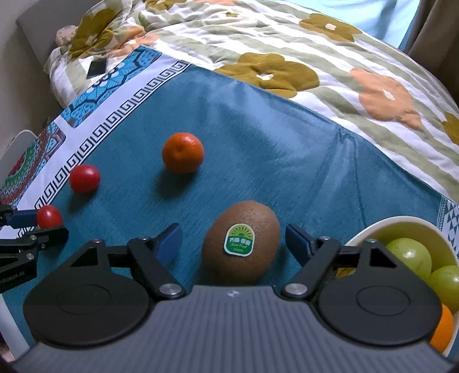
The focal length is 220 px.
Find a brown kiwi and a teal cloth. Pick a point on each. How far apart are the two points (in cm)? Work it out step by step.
Brown kiwi: at (241, 241), depth ≈ 12.9 cm
Teal cloth: at (258, 143), depth ≈ 20.8 cm
Gap in the image plane ≈ 7.5 cm
Depth gap = 20.8 − 12.9 = 7.9 cm
Distance = √(gap in the image plane² + depth gap²) = √(7.5² + 7.9²) = 10.9 cm
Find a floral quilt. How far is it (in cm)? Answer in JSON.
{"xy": [315, 43], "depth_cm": 64.2}
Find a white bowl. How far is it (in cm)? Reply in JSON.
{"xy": [402, 227], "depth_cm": 13.0}
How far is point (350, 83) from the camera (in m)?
0.530
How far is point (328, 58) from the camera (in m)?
0.588
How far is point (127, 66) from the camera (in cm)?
28.8
